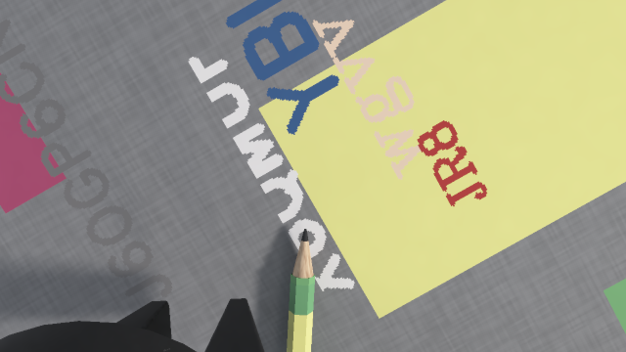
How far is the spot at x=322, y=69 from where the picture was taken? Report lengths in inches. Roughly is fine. 6 in, roughly.
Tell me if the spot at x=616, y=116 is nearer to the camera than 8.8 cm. No
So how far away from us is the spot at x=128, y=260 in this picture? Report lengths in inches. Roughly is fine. About 6 in.
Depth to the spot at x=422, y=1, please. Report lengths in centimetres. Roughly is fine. 15 cm or so.
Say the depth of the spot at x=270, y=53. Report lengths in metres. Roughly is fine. Its depth is about 0.15 m.
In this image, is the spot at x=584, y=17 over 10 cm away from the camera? Yes
